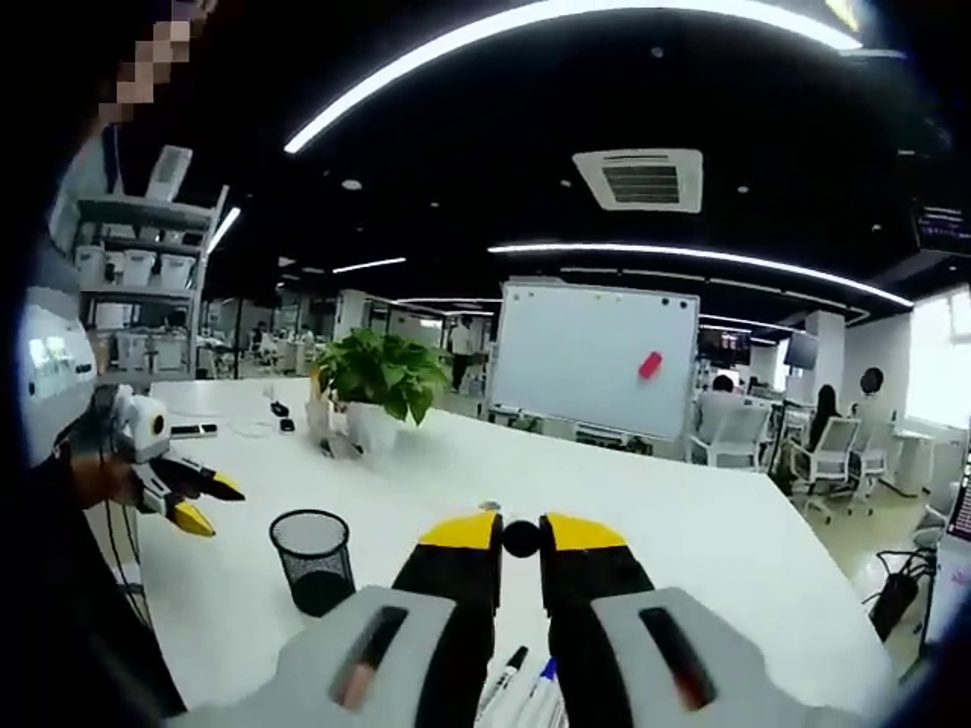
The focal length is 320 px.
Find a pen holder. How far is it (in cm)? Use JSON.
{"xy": [308, 539], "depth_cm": 27.6}
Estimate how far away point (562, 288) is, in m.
1.463
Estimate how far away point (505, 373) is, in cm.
157.1
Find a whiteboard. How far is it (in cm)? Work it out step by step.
Pixel: (574, 345)
Edges: (584, 422), (604, 289)
Span in the image = √((604 - 584)² + (422 - 289)²) = 134 px
Actual span ≈ 60.9 cm
Depth = focal length · actual span / span in the image = 320 · 60.9 / 134 = 145.4 cm
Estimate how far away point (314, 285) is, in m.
4.942
